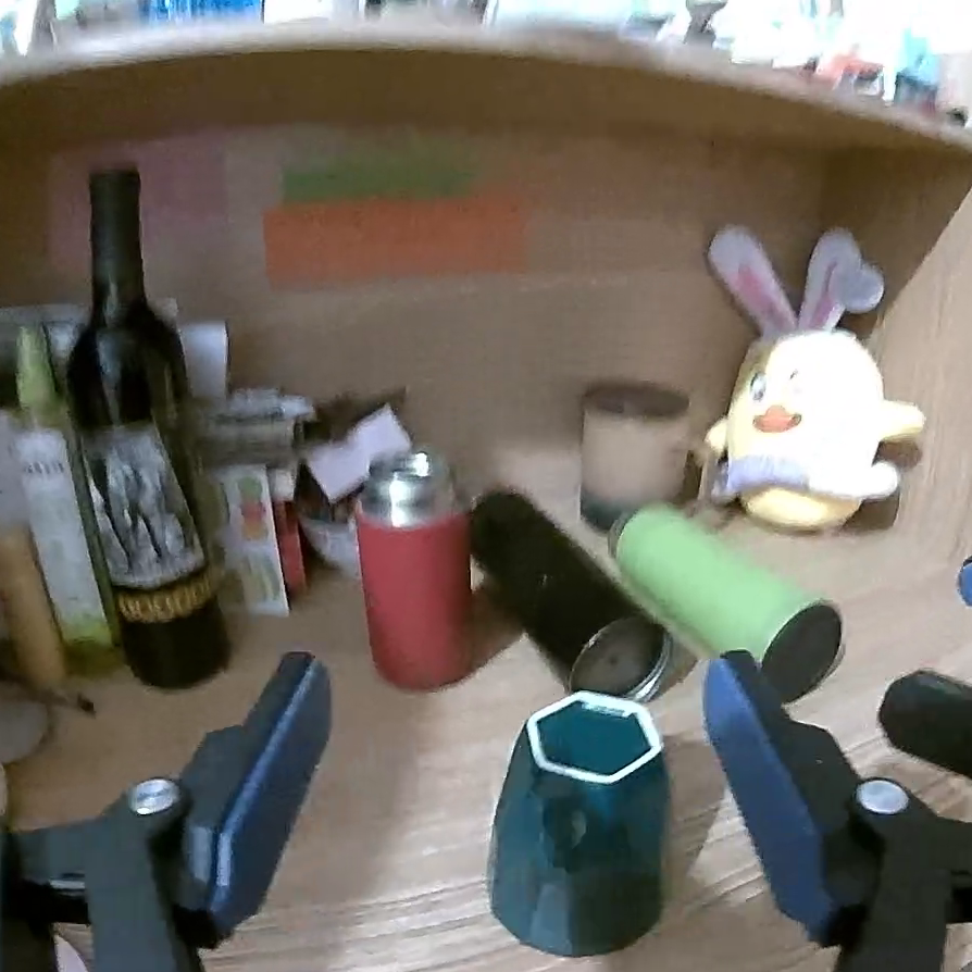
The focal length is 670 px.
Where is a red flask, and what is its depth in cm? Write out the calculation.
Pixel: (412, 584)
Edges: (358, 571), (470, 564)
Span in pixels = √((470 - 358)² + (571 - 564)²) = 112 px
Physical span ≈ 6.0 cm
Distance = focal length · physical span / span in pixels = 670 · 6.0 / 112 = 35.9 cm
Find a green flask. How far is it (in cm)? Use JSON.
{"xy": [722, 600], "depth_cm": 37.0}
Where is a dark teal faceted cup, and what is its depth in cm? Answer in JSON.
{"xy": [583, 836], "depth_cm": 19.4}
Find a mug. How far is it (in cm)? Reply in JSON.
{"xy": [635, 453], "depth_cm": 52.6}
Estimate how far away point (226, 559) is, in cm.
42.1
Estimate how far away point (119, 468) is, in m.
0.298
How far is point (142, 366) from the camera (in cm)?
29.9
